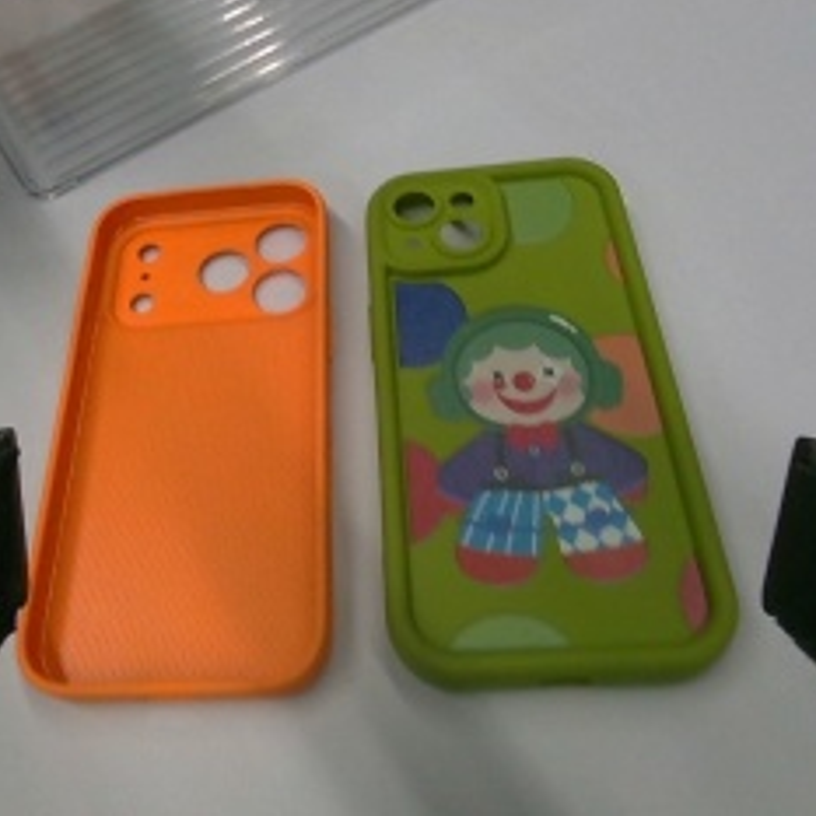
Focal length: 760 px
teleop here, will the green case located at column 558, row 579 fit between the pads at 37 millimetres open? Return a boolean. false
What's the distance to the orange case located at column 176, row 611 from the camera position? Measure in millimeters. around 189 millimetres
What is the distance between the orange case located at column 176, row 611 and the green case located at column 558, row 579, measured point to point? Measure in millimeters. around 92 millimetres
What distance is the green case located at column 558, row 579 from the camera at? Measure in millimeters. around 170 millimetres
